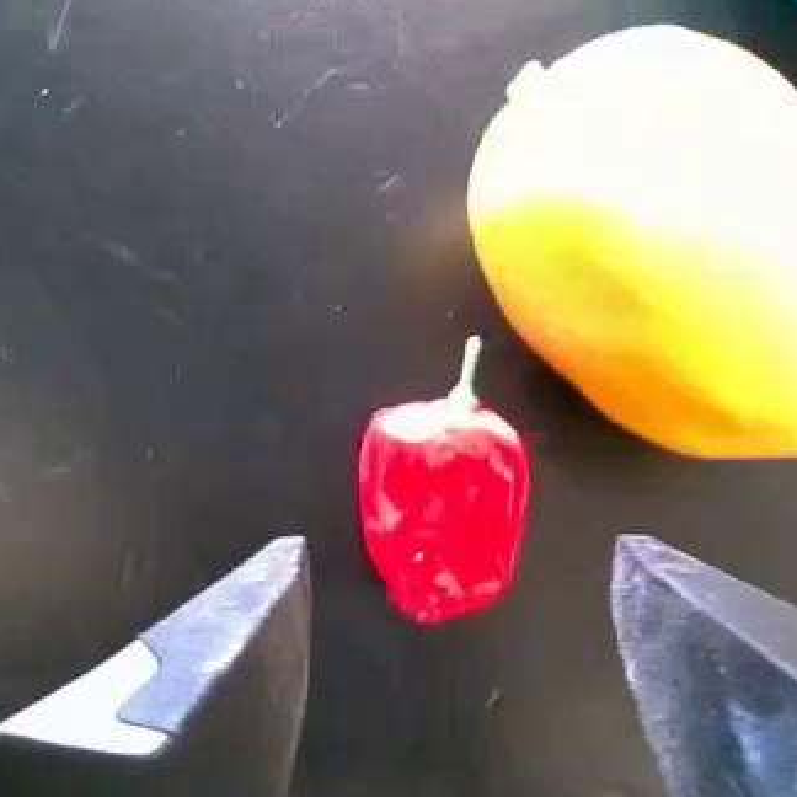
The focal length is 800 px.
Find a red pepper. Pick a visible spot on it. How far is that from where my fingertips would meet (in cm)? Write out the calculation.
Where the fingertips would meet: pixel (478, 572), depth ≈ 10.9 cm
Red pepper: pixel (444, 503), depth ≈ 12.8 cm
Ahead = object depth - fingertip depth = 12.8 - 10.9 = 1.9 cm
Right of the fingertips ≈ -0.4 cm
Down from the fingertips ≈ -0.8 cm
Distance = √(ahead² + right² + down²) = √(1.9² + (-0.4)² + (-0.8)²) = 2.1 cm
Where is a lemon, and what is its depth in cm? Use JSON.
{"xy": [689, 244], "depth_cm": 11.2}
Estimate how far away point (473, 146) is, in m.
0.16
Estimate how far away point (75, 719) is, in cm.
6.0
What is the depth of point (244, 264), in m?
0.15
